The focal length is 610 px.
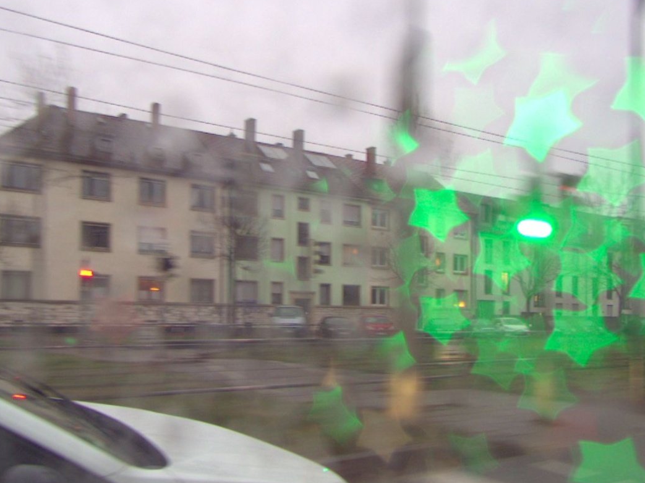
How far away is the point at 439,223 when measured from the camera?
57.2 metres

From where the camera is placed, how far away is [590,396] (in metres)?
10.3

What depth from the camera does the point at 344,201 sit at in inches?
1970

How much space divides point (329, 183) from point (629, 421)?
41.5m

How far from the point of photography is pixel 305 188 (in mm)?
47247

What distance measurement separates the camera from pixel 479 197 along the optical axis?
61497 millimetres

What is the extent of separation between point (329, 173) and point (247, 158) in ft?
139

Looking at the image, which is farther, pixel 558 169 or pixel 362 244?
pixel 362 244

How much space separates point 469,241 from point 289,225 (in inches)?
815

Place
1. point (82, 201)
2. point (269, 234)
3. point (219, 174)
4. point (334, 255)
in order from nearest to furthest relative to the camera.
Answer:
point (82, 201)
point (219, 174)
point (269, 234)
point (334, 255)

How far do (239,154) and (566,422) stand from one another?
5456 mm

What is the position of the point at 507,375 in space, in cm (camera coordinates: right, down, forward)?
(355, 255, 1242)

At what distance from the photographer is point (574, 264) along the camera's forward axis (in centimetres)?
7099

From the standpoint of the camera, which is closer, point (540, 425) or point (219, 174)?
point (540, 425)

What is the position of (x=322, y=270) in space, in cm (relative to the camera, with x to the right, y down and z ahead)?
(-11, 225, 4806)

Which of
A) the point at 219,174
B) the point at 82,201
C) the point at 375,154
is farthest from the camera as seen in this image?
the point at 219,174

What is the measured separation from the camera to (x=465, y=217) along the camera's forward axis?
59.3 metres

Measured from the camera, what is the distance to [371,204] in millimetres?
52104

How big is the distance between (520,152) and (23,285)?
32451 mm

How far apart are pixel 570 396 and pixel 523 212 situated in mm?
3679

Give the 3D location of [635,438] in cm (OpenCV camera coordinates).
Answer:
(347, 215, 730)

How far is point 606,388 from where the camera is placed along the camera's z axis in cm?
1126

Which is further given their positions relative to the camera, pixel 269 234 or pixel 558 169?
pixel 269 234
